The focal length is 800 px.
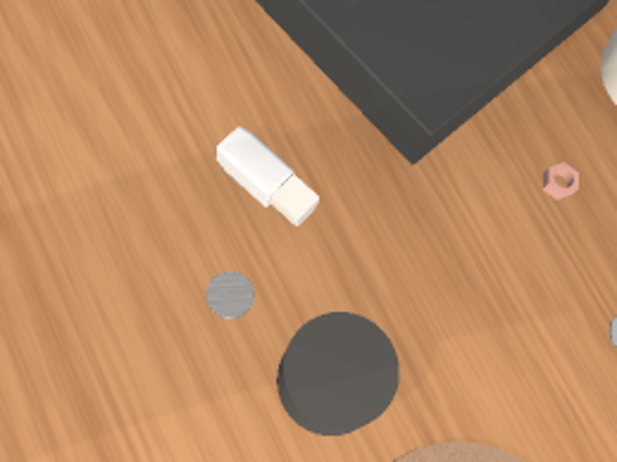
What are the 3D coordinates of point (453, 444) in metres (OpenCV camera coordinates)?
(0.053, 0.078, 0.292)

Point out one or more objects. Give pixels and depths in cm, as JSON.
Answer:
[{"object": "plug", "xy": [265, 175], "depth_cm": 30.5}, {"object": "nut", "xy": [565, 175], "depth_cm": 33.6}, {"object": "coin", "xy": [229, 294], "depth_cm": 30.2}, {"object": "cap", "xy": [337, 375], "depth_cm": 27.2}]

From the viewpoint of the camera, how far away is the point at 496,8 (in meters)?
0.33

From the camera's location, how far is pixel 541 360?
31.1 cm

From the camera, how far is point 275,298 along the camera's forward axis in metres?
0.31

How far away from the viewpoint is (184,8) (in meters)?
0.34

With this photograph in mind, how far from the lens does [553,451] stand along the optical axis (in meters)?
0.30

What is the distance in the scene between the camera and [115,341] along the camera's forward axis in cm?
29.3

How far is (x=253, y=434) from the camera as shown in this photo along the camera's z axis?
28.8 centimetres

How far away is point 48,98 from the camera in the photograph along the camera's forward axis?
321mm
